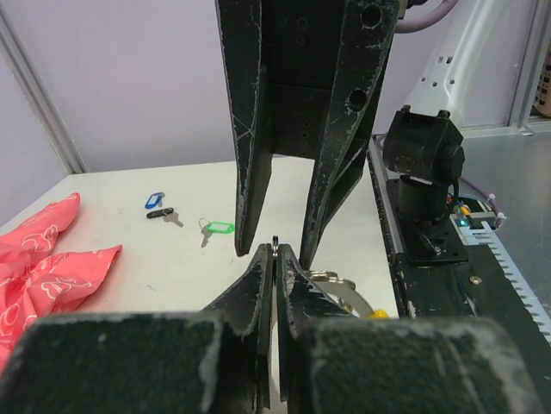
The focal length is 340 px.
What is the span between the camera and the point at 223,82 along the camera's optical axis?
706 mm

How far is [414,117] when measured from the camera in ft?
1.278

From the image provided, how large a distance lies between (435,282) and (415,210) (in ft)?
0.343

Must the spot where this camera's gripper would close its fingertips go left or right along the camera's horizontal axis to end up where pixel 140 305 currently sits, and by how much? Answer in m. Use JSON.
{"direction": "left", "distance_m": 0.173}

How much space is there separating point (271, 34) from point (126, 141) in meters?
0.761

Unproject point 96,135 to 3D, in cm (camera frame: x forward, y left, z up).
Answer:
(81.0, 44.7, 17.1)

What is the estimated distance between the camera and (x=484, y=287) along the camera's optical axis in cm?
36.2

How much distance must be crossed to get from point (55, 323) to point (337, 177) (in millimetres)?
141

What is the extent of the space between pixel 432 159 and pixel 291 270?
1.056 ft

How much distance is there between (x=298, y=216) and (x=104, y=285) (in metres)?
0.294

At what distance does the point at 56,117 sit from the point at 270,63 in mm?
835

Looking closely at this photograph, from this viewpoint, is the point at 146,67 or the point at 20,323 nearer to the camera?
the point at 20,323

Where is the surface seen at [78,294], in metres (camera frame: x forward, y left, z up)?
(0.401, 0.243, -0.106)

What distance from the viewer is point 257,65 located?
14.8 cm

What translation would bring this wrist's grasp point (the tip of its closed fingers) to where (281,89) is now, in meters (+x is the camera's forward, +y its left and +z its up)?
(0.015, -0.003, 0.076)

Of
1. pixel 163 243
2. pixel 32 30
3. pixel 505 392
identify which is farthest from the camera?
pixel 32 30

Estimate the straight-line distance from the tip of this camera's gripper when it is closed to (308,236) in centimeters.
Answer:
1.8

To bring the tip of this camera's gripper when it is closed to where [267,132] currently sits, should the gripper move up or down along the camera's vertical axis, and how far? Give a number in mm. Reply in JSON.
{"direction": "up", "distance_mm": 57}

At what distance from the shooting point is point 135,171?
765mm

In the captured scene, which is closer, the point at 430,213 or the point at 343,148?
the point at 343,148

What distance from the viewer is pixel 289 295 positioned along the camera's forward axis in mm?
88

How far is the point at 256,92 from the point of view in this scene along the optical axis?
0.498 ft

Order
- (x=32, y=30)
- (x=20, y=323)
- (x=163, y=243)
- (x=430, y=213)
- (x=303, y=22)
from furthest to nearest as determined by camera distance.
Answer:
(x=32, y=30), (x=163, y=243), (x=430, y=213), (x=20, y=323), (x=303, y=22)

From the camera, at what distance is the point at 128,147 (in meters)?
0.820

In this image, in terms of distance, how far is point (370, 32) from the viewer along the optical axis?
0.431 feet

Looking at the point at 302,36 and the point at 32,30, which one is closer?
the point at 302,36

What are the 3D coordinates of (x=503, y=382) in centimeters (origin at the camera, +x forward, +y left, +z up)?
(2.9, -2.0, -1.6)
